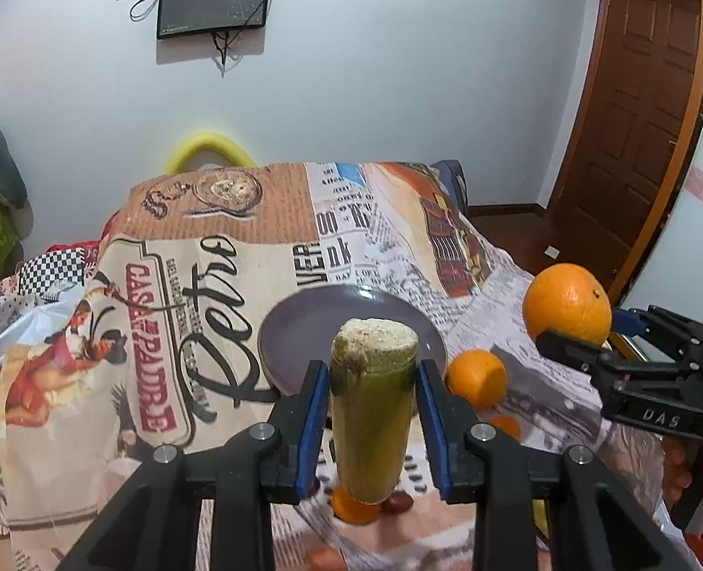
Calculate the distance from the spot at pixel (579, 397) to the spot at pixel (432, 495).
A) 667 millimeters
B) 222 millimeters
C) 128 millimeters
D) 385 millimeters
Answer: B
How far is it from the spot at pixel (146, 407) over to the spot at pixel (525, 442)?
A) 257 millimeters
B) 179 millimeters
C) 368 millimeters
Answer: C
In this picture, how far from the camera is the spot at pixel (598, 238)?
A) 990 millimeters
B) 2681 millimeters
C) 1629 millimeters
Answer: C
